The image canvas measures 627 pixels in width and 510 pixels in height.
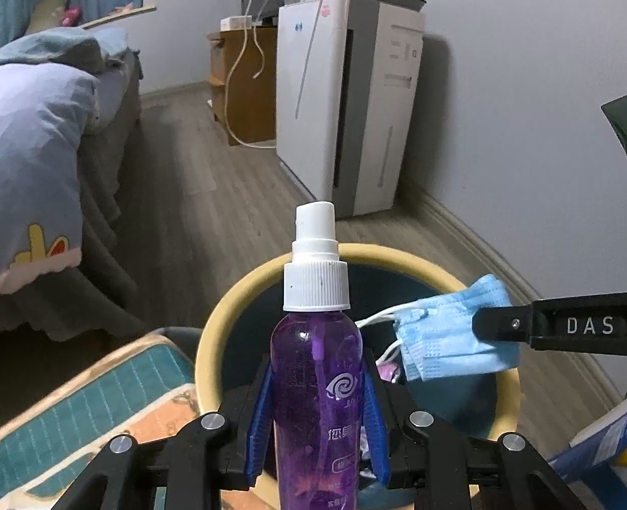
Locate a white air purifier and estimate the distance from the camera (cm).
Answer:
(349, 112), 63.9 cm

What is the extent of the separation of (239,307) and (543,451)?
56.1 centimetres

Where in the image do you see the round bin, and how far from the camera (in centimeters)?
(217,335), 22.7 centimeters

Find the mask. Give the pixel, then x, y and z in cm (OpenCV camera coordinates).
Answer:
(451, 340), at (8.0, 4.9, 16.5)

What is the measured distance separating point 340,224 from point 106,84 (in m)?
0.701

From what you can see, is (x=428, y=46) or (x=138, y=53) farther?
(x=138, y=53)

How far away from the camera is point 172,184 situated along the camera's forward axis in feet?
3.149

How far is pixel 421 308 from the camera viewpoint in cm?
18.8

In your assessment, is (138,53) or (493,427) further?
(138,53)

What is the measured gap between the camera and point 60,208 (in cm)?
24.1

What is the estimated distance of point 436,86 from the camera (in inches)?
26.11

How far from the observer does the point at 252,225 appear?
795 mm

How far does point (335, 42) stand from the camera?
0.530 metres

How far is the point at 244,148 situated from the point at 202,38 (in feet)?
5.967

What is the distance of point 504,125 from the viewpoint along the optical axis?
0.526 metres

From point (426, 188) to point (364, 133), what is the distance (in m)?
0.249

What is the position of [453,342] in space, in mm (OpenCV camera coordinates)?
(81, 49, 164)

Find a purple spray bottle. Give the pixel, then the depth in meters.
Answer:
[316, 406], 0.094 meters

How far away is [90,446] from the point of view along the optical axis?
16.6cm

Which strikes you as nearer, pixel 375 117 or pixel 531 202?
pixel 531 202

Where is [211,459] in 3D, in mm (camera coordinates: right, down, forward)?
(-25, 48, 60)
